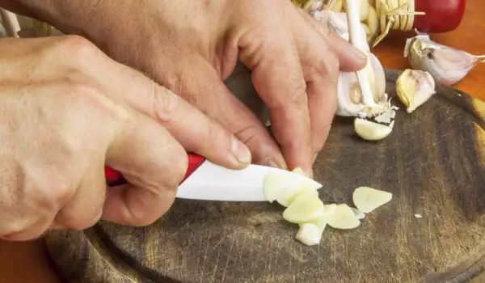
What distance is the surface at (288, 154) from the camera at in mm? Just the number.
515
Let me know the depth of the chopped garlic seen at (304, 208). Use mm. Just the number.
497
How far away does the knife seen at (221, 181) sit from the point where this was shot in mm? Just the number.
492
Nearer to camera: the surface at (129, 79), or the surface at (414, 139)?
surface at (129, 79)
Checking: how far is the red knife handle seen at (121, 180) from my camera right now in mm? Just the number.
460
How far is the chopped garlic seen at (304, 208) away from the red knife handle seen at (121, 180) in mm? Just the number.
112
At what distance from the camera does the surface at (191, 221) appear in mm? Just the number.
506
